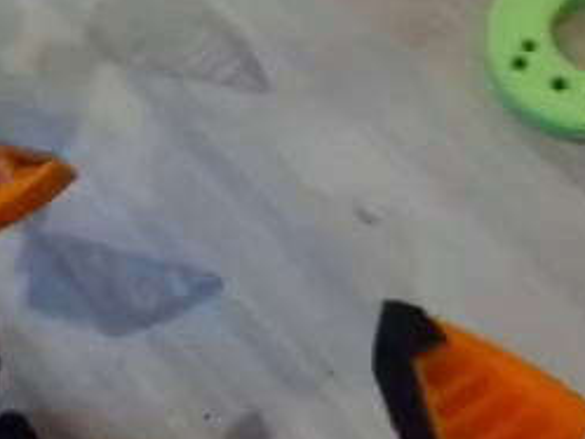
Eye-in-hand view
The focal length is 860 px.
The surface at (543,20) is 2.0 centimetres above the tabletop.
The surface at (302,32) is 0.0 centimetres above the tabletop.
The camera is 40.6 centimetres above the tabletop.
